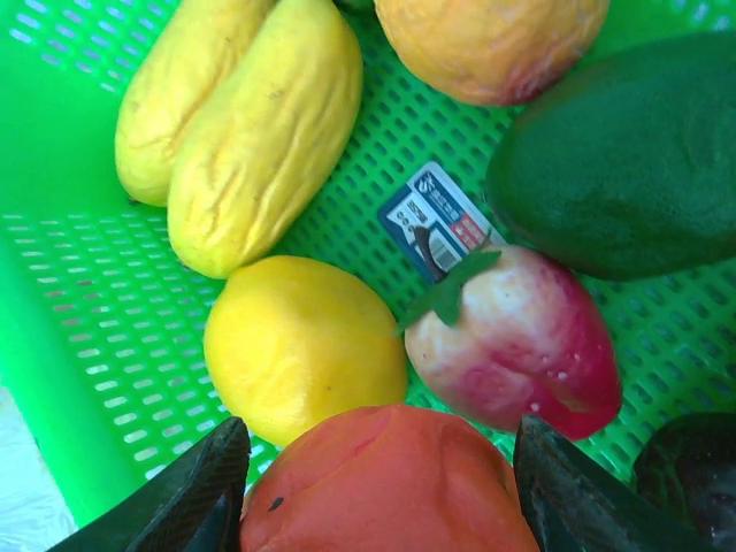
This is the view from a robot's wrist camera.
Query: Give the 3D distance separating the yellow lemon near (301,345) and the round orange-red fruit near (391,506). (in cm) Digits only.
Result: 8.8
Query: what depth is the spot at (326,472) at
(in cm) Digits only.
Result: 7.7
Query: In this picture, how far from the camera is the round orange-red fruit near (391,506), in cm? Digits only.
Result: 6.7
